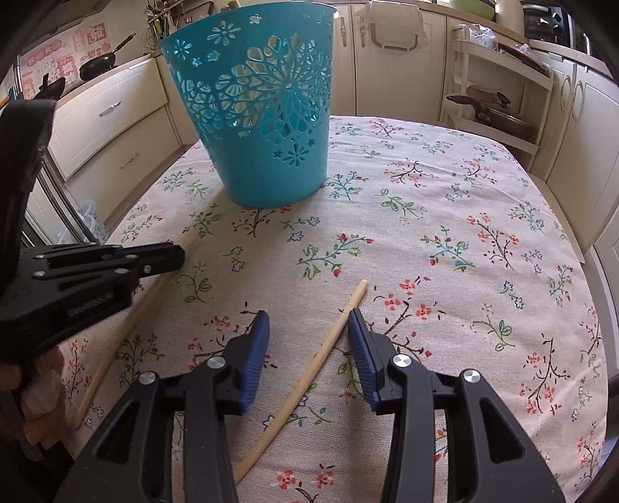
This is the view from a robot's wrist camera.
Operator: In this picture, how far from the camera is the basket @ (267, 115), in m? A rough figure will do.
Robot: 0.13 m
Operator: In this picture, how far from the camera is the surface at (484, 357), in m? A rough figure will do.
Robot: 0.10 m
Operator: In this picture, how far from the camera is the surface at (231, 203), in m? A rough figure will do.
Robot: 0.21 m
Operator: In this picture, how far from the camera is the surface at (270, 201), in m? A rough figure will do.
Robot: 0.19 m
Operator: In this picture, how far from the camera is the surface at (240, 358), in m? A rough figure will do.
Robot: 0.08 m
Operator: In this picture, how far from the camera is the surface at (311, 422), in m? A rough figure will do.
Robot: 0.09 m
